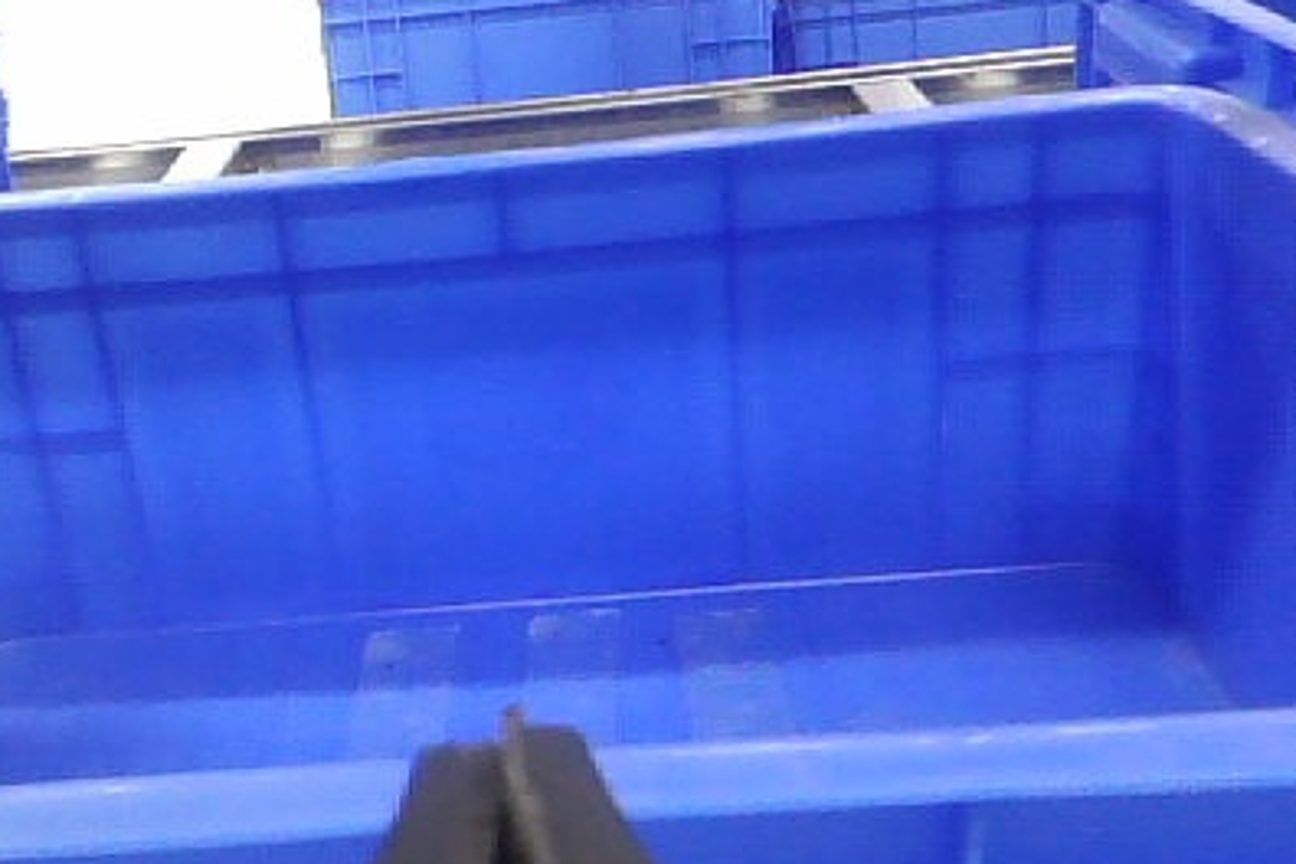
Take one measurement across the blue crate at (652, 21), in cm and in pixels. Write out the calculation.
True size ~ 41.5 cm
Edges: (328, 56), (771, 10)
Size in pixels = sqrt((771 - 328)**2 + (56 - 10)**2) = 445 px
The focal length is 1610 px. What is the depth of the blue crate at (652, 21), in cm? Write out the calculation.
Depth = focal length * true size / size in pixels = 1610 * 41.5 / 445 = 150.1 cm
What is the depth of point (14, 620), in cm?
56.4
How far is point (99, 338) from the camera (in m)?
0.522
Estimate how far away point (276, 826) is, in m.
0.214
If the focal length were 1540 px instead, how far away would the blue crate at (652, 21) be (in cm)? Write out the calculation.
Depth = focal length * true size / size in pixels = 1540 * 41.5 / 445 = 143.6 cm
